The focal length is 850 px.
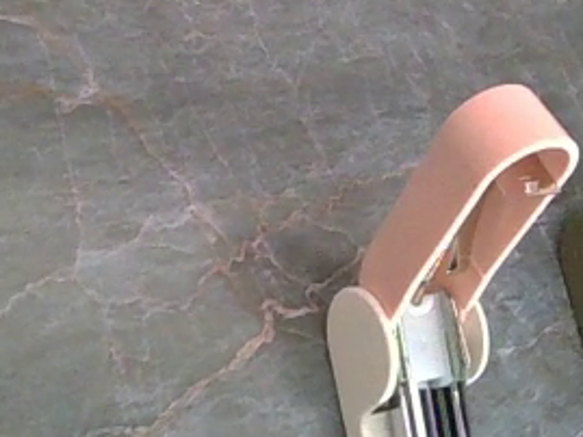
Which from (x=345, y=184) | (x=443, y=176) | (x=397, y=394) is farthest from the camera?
(x=345, y=184)

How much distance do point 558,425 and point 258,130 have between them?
0.108 m

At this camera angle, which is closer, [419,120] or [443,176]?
[443,176]

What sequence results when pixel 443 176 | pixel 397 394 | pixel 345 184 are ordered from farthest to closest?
1. pixel 345 184
2. pixel 397 394
3. pixel 443 176

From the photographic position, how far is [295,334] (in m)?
0.203

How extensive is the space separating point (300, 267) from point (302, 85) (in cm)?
4.7

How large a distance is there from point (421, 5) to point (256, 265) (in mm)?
94

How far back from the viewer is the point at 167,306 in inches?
7.51

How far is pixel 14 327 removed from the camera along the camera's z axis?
6.89 inches

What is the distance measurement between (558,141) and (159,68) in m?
0.095

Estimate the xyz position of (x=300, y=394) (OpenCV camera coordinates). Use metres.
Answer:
(0.002, 0.040, 0.201)

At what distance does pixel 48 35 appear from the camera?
191 millimetres

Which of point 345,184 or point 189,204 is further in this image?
point 345,184

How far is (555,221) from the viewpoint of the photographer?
9.70 inches

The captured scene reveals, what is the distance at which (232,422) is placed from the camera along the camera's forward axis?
7.57 inches

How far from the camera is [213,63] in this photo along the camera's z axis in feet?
0.684

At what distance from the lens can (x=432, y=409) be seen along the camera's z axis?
194 millimetres

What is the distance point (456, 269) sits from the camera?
0.191 metres

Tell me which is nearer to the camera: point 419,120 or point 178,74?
point 178,74

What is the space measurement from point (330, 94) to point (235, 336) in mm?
68

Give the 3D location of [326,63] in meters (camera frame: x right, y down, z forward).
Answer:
(0.009, -0.041, 0.224)

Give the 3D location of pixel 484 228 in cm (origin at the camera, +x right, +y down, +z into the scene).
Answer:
(3.9, 0.2, 17.9)
